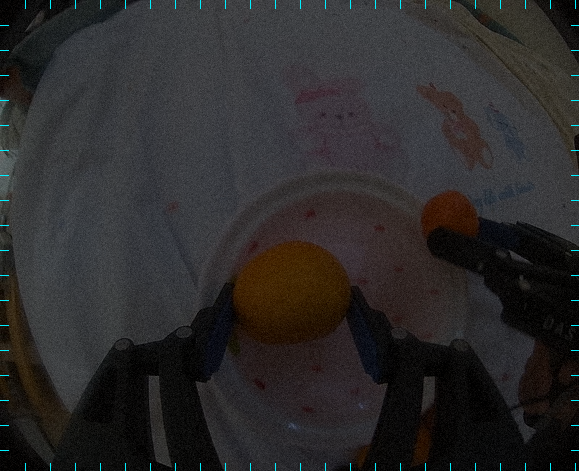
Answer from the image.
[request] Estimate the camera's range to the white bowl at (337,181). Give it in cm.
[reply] 15.7 centimeters
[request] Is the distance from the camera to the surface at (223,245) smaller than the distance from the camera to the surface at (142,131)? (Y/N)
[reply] Y
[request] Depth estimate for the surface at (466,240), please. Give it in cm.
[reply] 9.5 centimeters
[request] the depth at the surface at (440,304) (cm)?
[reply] 14.4 centimeters
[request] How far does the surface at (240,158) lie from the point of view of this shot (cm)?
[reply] 16.6 centimeters
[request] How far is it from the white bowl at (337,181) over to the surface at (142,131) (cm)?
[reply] 18.1 centimeters
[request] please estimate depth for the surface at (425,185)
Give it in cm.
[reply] 17.6 centimeters
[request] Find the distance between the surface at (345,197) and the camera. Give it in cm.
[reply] 16.1 centimeters
